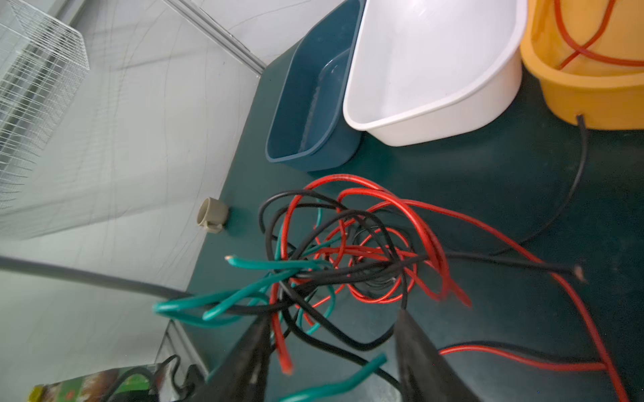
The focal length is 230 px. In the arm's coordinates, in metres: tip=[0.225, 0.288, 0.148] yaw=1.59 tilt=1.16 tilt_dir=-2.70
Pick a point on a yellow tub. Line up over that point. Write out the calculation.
Yellow tub: at (593, 88)
Spot straight below the gripper: (449, 327)
Error right in the picture ≈ 0.121 m
Error up in the picture ≈ 0.098 m
Picture right, in the arm's axes = (cos(yaw), sin(yaw)) = (cos(1.59), sin(1.59)) = (-0.019, 1.000)
Picture up, in the arm's axes = (-sin(yaw), cos(yaw)) = (-1.000, -0.019)
Move = error right * picture right + error up * picture up = 0.121 * (-0.019, 1.000) + 0.098 * (-1.000, -0.019) = (-0.100, 0.119) m
New position = tip + move = (0.225, 0.288) + (-0.100, 0.119) = (0.125, 0.407) m
Distance to move = sqrt((-0.100)^2 + 0.119^2) = 0.155 m
Lined up before the move (within 0.02 m)? 0.155 >= 0.02, so no
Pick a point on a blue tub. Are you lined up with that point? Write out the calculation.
Blue tub: at (318, 148)
Spot straight below the gripper: (449, 327)
Error right in the picture ≈ -0.081 m
Error up in the picture ≈ 0.177 m
Picture right, in the arm's axes = (cos(yaw), sin(yaw)) = (cos(1.59), sin(1.59)) = (-0.019, 1.000)
Picture up, in the arm's axes = (-sin(yaw), cos(yaw)) = (-1.000, -0.019)
Move = error right * picture right + error up * picture up = -0.081 * (-0.019, 1.000) + 0.177 * (-1.000, -0.019) = (-0.175, -0.084) m
New position = tip + move = (0.225, 0.288) + (-0.175, -0.084) = (0.050, 0.204) m
Distance to move = sqrt((-0.175)^2 + (-0.084)^2) = 0.194 m
Lined up (within 0.02 m)? 0.194 >= 0.02, so no
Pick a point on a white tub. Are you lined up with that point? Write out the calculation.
White tub: at (434, 76)
Spot straight below the gripper: (449, 327)
Error right in the picture ≈ 0.050 m, ignoring height (the point only appears left of the landing spot because of the viewpoint)
Error up in the picture ≈ 0.238 m
Picture right, in the arm's axes = (cos(yaw), sin(yaw)) = (cos(1.59), sin(1.59)) = (-0.019, 1.000)
Picture up, in the arm's axes = (-sin(yaw), cos(yaw)) = (-1.000, -0.019)
Move = error right * picture right + error up * picture up = 0.050 * (-0.019, 1.000) + 0.238 * (-1.000, -0.019) = (-0.239, 0.045) m
New position = tip + move = (0.225, 0.288) + (-0.239, 0.045) = (-0.014, 0.333) m
Distance to move = sqrt((-0.239)^2 + 0.045^2) = 0.243 m
Lined up (within 0.02 m)? 0.243 >= 0.02, so no
